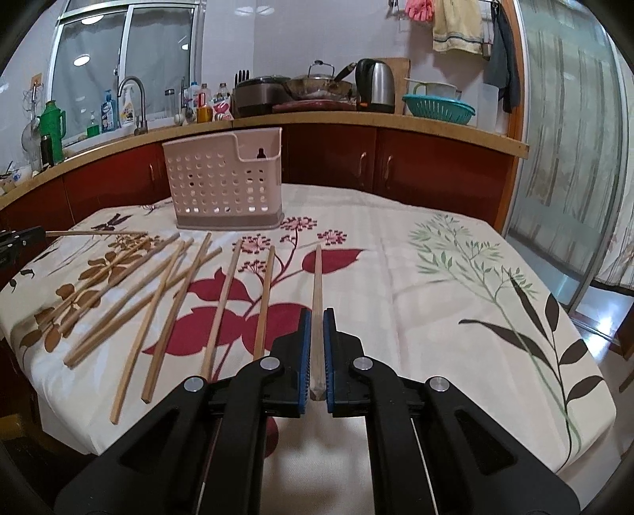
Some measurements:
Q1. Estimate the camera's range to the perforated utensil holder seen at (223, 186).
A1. roughly 327 mm

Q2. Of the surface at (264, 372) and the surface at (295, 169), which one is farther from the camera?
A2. the surface at (295, 169)

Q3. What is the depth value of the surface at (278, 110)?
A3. roughly 940 mm

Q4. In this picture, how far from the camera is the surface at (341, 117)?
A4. roughly 658 mm

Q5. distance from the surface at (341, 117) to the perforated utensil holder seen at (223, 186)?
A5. roughly 505 mm

